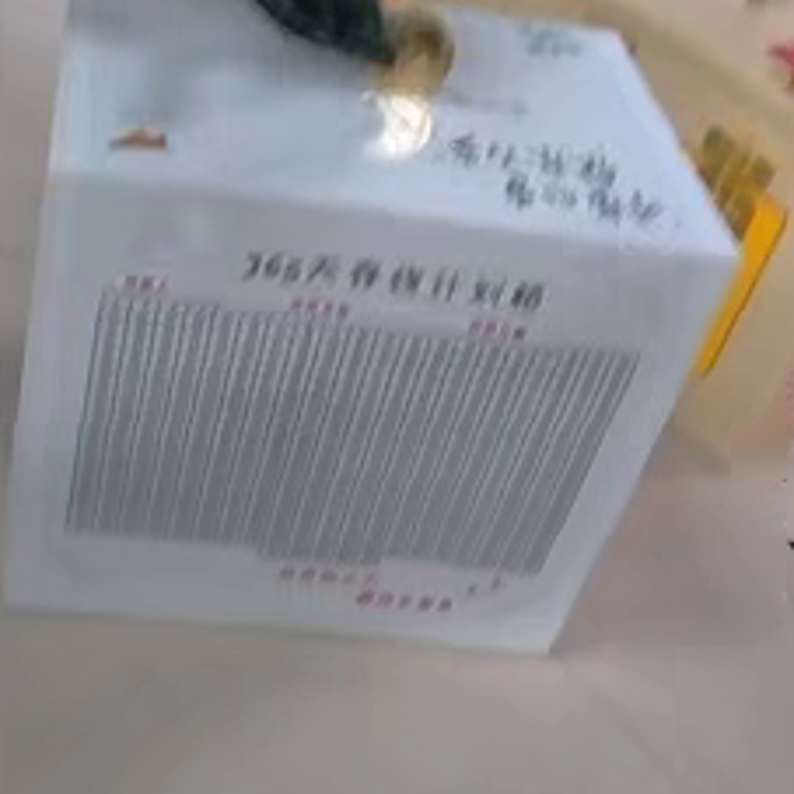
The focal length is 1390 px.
Question: I need the width of the white box. Give it in m.
Answer: 0.154 m

